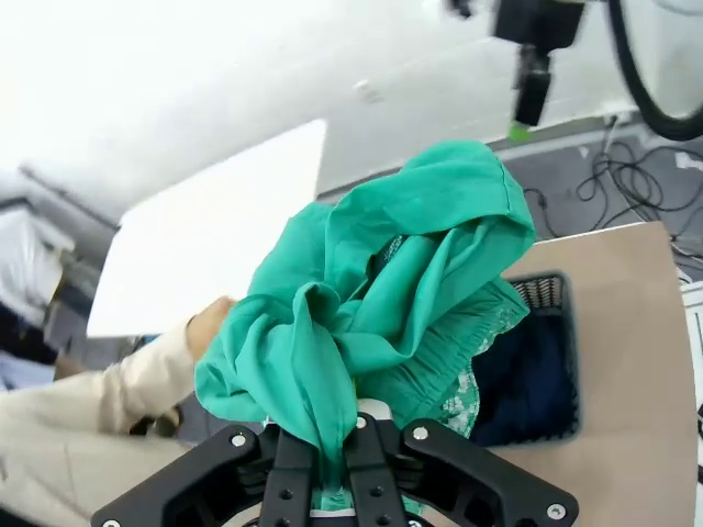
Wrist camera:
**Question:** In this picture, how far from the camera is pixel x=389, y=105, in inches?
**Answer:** Pixel x=389, y=105 sits about 62.6 in away.

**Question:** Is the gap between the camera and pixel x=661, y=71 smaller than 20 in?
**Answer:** no

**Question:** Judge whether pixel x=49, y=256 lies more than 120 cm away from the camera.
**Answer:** yes

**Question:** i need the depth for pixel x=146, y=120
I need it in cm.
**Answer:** Roughly 170.3 cm.

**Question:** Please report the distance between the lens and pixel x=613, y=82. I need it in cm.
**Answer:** Its depth is about 125.7 cm.

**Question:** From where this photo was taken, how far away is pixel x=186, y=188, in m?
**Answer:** Pixel x=186, y=188 sits about 1.341 m away.

